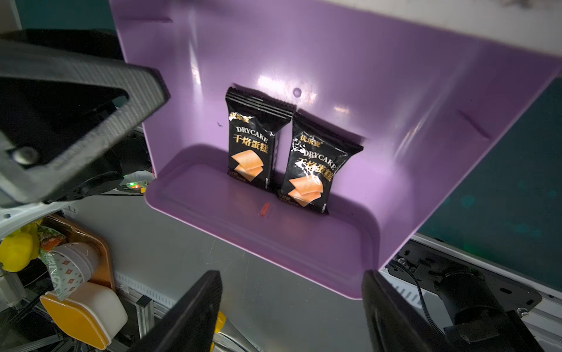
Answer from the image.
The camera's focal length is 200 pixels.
**Question:** Tell me which of point (372,292) and the cookies @ (313,171) sits nearer to the lens.
**Answer:** Point (372,292).

**Question:** Less than 9.5 in from the camera: is that where point (429,321) is? Reply YES or NO.
**Answer:** NO.

**Question:** Point (467,300) and point (268,284): how much farther off is the second one?
**Answer:** 6.5 in.

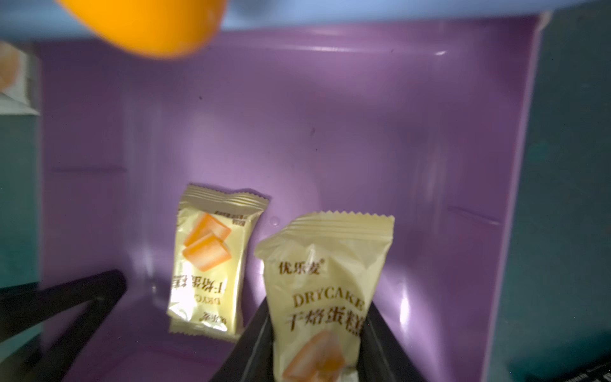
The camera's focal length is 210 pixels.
**Question:** Tell me which of point (392,76) and point (297,335) sits nearer to the lens.
**Answer:** Point (297,335).

**Question:** Less than 9 in from the camera: is that where point (230,344) is? Reply YES or NO.
**Answer:** YES.

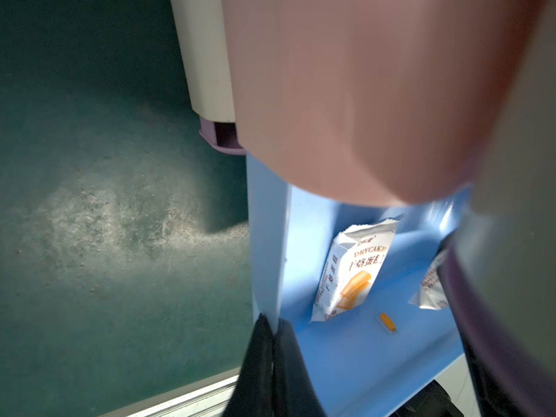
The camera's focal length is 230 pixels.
**Question:** Tell me which of point (120,29) and point (260,294) sits nearer to the lens.
**Answer:** Point (260,294).

**Question:** Less than 7 in from the camera: is that where point (219,357) is? Reply YES or NO.
**Answer:** NO.

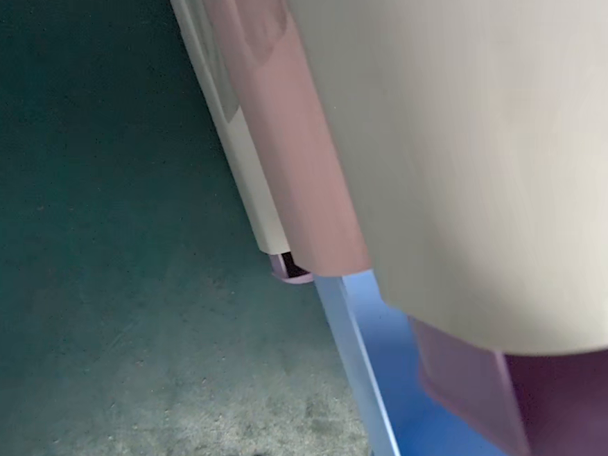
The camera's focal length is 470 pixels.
**Question:** Less than 20 in from the camera: is that where point (92,76) is? Reply YES or NO.
**Answer:** YES.

